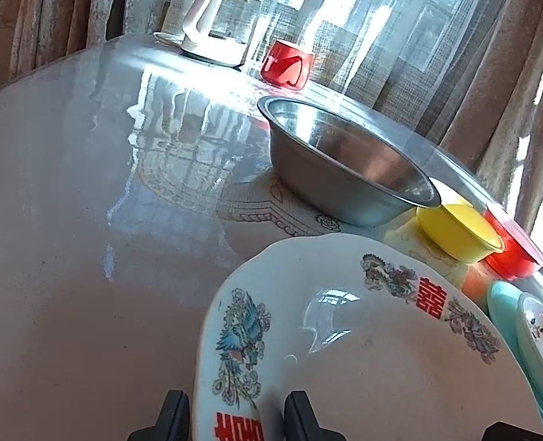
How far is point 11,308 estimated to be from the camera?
12.0 cm

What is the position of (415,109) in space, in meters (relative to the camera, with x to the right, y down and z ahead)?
(0.517, -0.424, 1.186)

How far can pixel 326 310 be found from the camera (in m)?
0.16

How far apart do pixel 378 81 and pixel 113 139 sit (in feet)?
3.63

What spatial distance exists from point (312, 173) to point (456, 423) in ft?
0.61

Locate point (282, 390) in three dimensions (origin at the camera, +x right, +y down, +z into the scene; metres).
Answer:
(0.005, 0.062, 0.121)

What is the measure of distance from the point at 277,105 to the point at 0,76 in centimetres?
134.4

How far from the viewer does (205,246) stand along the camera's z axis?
200 millimetres

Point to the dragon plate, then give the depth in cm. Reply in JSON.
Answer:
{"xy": [383, 366], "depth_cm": 16.3}

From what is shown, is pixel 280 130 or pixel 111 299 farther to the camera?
pixel 280 130

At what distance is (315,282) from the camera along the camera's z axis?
16.2 cm

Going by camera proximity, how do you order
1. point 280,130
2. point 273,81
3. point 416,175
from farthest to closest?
point 273,81, point 416,175, point 280,130

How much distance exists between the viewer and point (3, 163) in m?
0.20

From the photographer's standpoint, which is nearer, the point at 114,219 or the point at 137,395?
the point at 137,395

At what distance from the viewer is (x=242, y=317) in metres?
0.12

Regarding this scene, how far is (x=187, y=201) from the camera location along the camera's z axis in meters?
0.23

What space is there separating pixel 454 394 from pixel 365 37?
116.3 centimetres

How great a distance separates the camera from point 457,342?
179 mm
